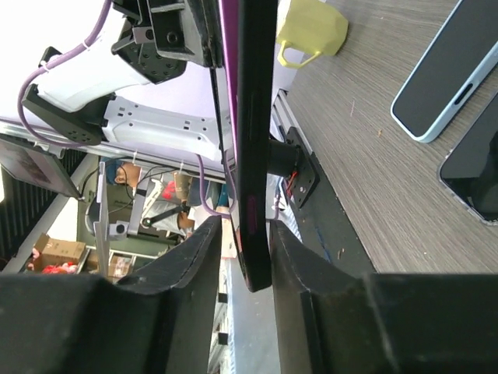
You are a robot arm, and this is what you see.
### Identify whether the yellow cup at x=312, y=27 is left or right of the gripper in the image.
right

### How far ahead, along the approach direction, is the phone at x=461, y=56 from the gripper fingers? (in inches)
6.7 in

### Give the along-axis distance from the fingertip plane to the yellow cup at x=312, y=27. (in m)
0.413 m

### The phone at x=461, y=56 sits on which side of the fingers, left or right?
right

